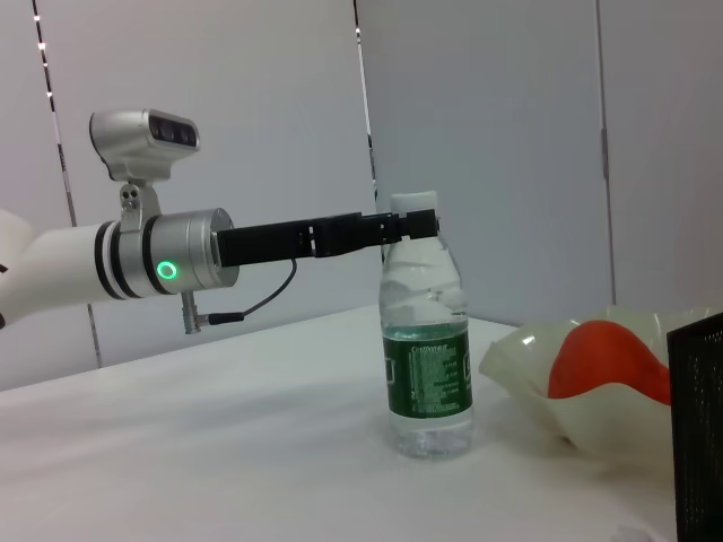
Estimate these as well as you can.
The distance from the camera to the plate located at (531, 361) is 53.2 centimeters.
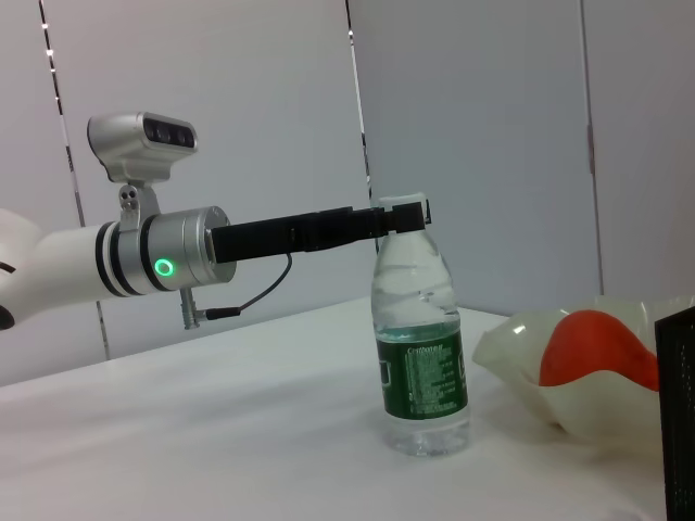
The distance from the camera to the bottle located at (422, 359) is 43.3 centimeters.
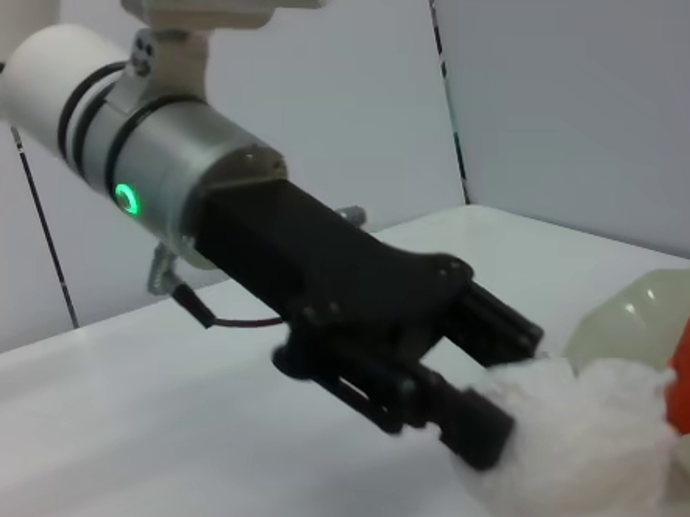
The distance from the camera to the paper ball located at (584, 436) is 30.4 centimeters.
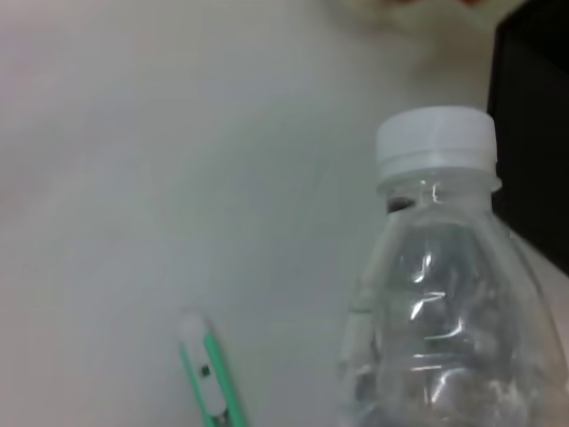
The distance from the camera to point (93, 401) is 29.2 centimeters.
